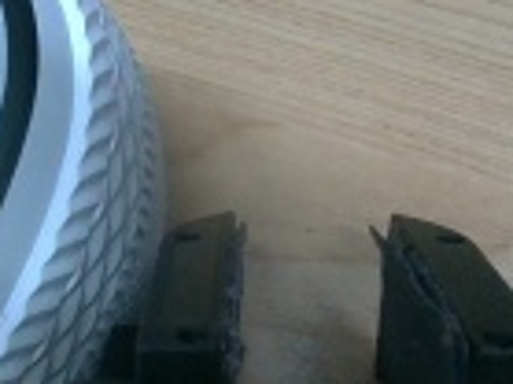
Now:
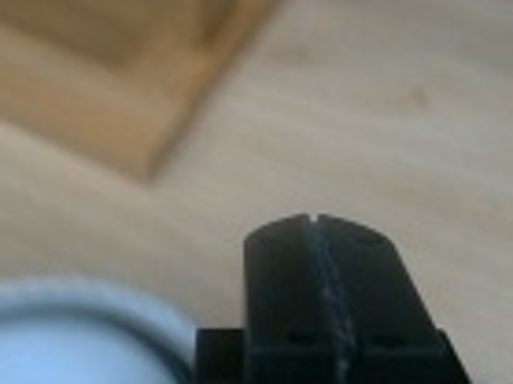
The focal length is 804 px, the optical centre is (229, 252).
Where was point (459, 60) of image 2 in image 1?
out of view
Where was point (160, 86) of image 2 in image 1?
out of view
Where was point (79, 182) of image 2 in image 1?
out of view
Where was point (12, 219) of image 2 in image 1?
out of view
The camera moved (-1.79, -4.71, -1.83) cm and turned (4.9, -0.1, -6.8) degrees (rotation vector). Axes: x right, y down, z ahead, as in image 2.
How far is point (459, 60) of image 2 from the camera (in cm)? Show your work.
Match in image 1: out of view, so can't triangulate
Depth ~ 21.5 cm
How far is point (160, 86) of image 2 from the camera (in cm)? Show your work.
Match in image 1: out of view, so can't triangulate
Depth ~ 18.8 cm
